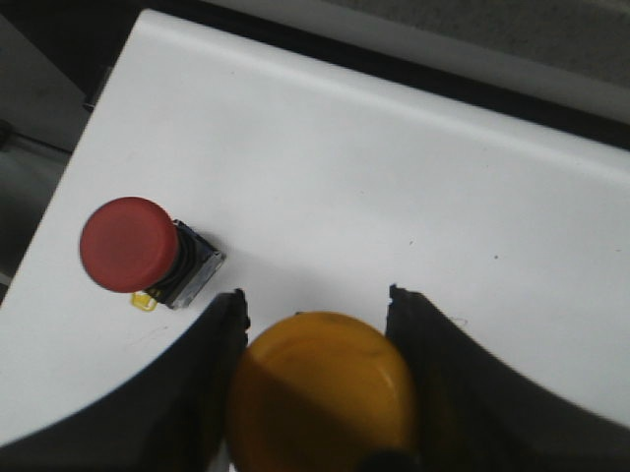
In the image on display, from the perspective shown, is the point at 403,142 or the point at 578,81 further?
the point at 403,142

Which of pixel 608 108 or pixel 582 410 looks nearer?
pixel 582 410

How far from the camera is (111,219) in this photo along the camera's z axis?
191 mm

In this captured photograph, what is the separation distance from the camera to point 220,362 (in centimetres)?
10.0

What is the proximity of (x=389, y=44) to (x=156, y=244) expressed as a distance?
6.38 inches

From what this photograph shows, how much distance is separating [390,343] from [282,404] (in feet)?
0.086

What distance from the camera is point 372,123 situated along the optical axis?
274 mm

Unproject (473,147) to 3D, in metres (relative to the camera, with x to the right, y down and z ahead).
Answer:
(0.087, -0.037, 0.267)

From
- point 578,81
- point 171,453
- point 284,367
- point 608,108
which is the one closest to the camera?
point 171,453

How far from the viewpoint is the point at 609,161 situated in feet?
0.859

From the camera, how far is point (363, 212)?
0.262 m

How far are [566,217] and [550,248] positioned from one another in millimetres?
19

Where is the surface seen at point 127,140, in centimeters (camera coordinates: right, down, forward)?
(-10.9, -4.3, 28.0)

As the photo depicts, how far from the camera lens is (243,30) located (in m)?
0.293

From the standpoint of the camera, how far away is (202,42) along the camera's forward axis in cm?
29.2

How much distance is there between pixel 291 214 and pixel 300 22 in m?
0.108

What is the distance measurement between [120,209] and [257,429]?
0.409ft

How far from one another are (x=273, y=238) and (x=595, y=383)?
17.6 centimetres

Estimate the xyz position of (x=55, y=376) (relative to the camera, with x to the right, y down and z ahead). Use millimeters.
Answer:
(-134, 83, 250)

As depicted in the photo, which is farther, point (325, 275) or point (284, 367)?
point (325, 275)

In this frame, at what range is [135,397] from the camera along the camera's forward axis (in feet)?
0.246

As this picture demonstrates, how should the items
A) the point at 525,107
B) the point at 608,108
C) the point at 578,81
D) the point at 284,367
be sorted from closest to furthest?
the point at 284,367, the point at 578,81, the point at 608,108, the point at 525,107

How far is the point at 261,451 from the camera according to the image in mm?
93
